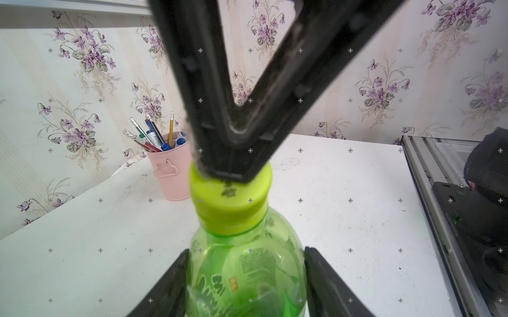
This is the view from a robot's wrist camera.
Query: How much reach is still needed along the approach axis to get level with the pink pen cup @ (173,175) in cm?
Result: About 24.1 cm
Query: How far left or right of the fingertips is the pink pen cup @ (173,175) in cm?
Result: 15.5 cm left
